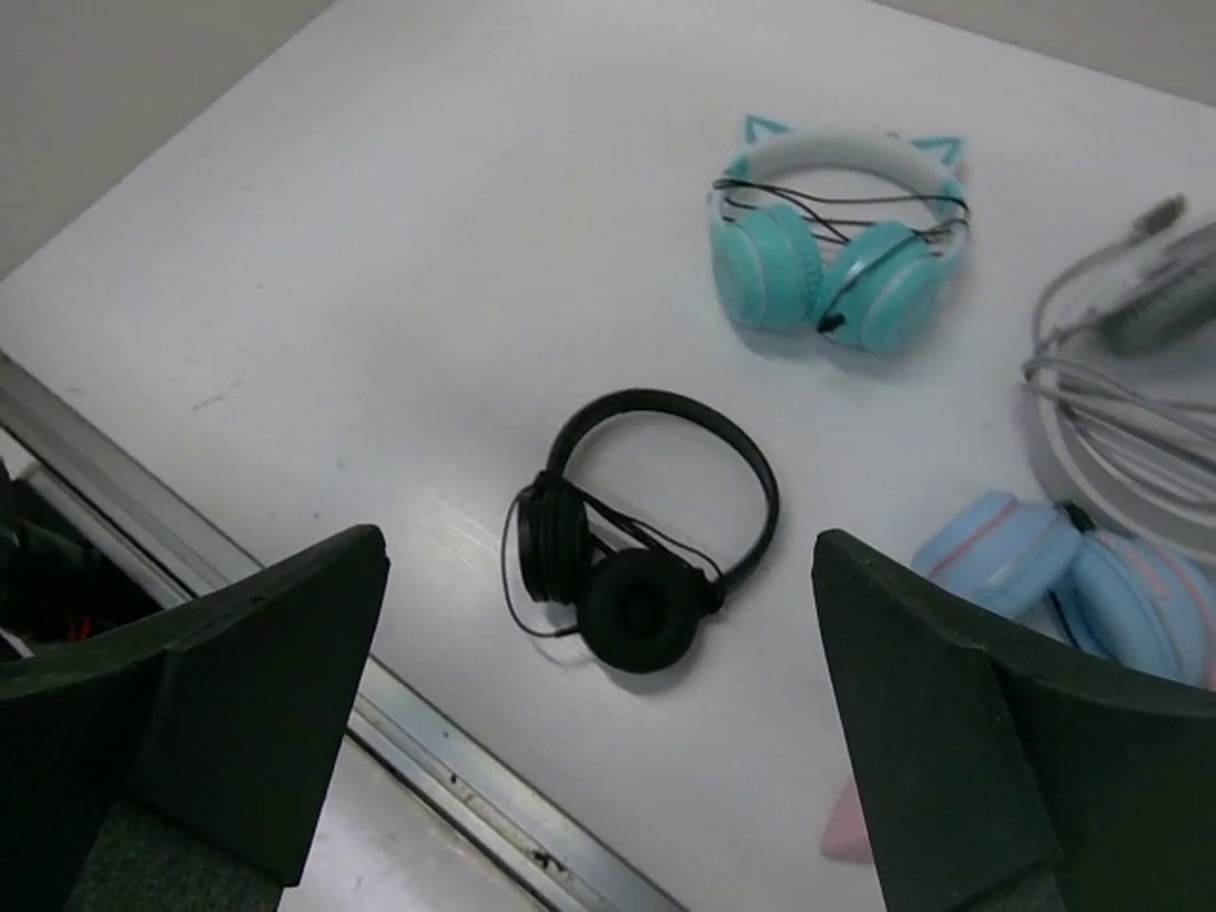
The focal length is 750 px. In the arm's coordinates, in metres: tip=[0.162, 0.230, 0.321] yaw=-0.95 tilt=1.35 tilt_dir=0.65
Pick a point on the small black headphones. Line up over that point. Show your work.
Small black headphones: at (639, 599)
Where the gripper would land: (693, 733)
Error right in the image ≈ -0.024 m
Error up in the image ≈ 0.065 m
Image right, in the arm's axes = (cos(yaw), sin(yaw)) = (cos(-0.95), sin(-0.95)) = (0.582, -0.813)
Image up, in the arm's axes = (-sin(yaw), cos(yaw)) = (0.813, 0.582)
Move = error right * image right + error up * image up = -0.024 * (0.582, -0.813) + 0.065 * (0.813, 0.582) = (0.039, 0.057) m
Goal = tip + move = (0.162, 0.230) + (0.039, 0.057) = (0.201, 0.287) m
Distance to move = sqrt(0.039^2 + 0.057^2) = 0.069 m
Lined up before the move (within 0.02 m)? 0.069 >= 0.02, so no
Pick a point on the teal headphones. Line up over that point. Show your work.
Teal headphones: at (871, 299)
Where the gripper would land: (693, 733)
Error right in the image ≈ 0.122 m
Error up in the image ≈ 0.240 m
Image right, in the arm's axes = (cos(yaw), sin(yaw)) = (cos(-0.95), sin(-0.95)) = (0.582, -0.813)
Image up, in the arm's axes = (-sin(yaw), cos(yaw)) = (0.813, 0.582)
Move = error right * image right + error up * image up = 0.122 * (0.582, -0.813) + 0.240 * (0.813, 0.582) = (0.266, 0.040) m
Goal = tip + move = (0.162, 0.230) + (0.266, 0.040) = (0.428, 0.270) m
Distance to move = sqrt(0.266^2 + 0.040^2) = 0.269 m
Lined up before the move (within 0.02 m)? 0.269 >= 0.02, so no
